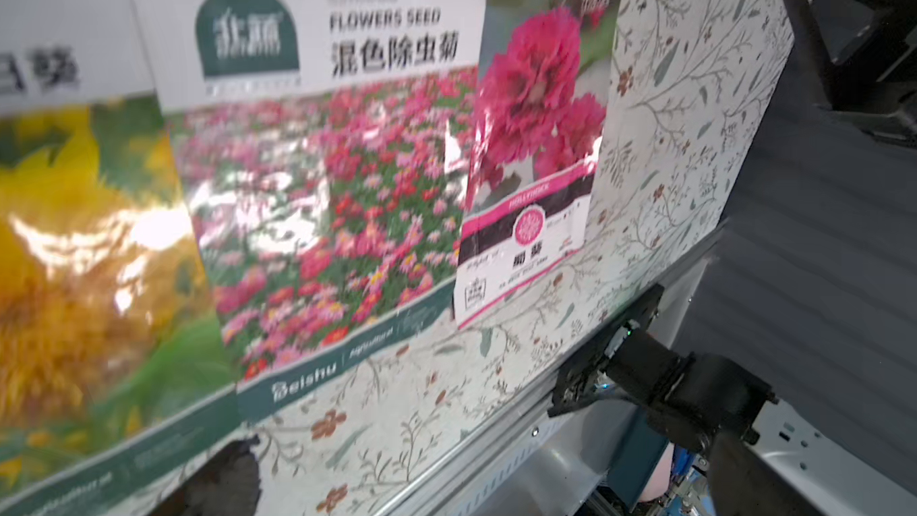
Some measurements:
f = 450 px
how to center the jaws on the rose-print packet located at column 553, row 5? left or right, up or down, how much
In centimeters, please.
Right: 3.5 cm and up: 7.1 cm
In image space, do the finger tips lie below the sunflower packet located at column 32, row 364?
Yes
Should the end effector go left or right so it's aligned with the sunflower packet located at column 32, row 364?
Left
